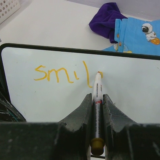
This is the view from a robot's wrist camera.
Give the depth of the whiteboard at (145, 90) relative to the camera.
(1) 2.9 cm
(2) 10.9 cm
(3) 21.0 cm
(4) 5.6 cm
(3) 21.0 cm
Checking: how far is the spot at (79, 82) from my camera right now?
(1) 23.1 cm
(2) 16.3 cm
(1) 23.1 cm
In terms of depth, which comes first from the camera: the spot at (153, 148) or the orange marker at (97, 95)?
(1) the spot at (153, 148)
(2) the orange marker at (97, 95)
(1) the spot at (153, 148)
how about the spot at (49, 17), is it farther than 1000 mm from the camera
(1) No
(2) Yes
(1) No
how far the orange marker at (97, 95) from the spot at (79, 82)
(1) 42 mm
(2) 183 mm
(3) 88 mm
(3) 88 mm
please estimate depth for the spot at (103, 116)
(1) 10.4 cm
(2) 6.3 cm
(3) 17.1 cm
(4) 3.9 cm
(1) 10.4 cm
